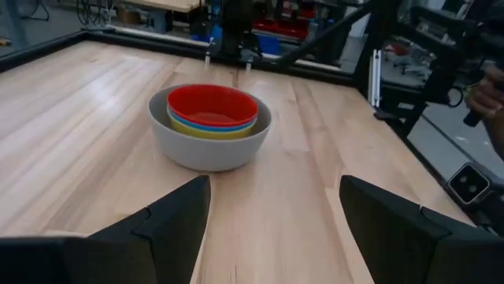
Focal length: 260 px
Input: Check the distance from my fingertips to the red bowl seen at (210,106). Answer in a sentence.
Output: The distance from the fingertips to the red bowl seen at (210,106) is 0.271 metres.
